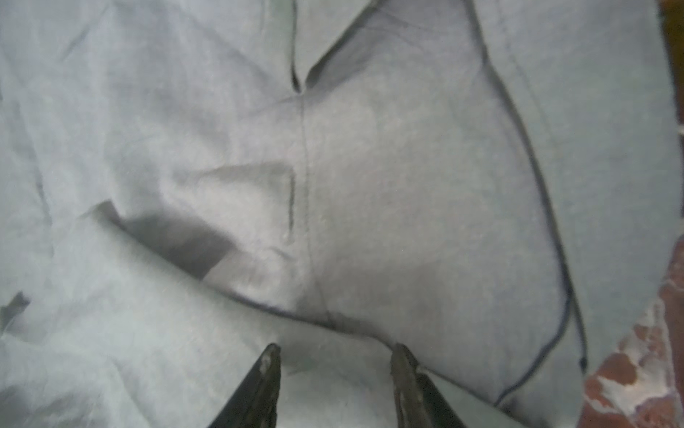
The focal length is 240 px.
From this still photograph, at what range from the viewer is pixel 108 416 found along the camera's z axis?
0.136 metres

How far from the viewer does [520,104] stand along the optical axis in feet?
0.309

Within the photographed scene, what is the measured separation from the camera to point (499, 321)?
95 millimetres

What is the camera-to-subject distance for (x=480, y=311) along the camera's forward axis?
0.096 meters

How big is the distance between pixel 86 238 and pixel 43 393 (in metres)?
0.113

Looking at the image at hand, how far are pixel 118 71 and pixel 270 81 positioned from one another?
0.098 metres

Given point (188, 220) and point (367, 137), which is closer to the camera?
point (367, 137)

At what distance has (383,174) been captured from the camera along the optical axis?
0.331ft

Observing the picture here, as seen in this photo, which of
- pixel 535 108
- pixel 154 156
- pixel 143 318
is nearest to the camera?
pixel 535 108

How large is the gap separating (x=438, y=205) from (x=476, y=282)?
3.1cm

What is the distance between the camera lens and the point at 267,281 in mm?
103

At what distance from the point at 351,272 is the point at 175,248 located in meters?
0.103

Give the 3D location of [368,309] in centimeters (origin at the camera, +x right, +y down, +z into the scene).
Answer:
(1.0, 3.6, 10.0)

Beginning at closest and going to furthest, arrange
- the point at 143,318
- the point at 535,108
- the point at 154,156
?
the point at 535,108 < the point at 143,318 < the point at 154,156

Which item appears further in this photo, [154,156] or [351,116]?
[154,156]

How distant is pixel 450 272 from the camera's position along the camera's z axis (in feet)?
0.317

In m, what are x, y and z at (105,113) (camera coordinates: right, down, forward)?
(-0.141, -0.056, 0.141)

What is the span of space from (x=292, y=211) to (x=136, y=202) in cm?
10.2

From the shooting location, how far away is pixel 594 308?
9.2 cm

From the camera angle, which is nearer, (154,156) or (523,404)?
(523,404)

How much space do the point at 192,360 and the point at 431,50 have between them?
0.160 metres

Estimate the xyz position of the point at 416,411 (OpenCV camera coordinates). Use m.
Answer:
(0.020, 0.050, 0.067)

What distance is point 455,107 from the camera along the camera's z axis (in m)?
0.101
